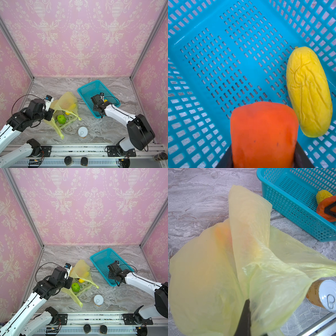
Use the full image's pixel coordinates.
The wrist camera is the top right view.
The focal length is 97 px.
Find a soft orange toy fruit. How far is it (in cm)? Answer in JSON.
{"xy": [263, 131], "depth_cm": 6.6}
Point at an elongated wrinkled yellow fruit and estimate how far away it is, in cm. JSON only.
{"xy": [309, 91], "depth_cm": 12.9}
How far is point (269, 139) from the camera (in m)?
0.064
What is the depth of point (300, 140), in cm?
15.9
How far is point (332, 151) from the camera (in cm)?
12.3
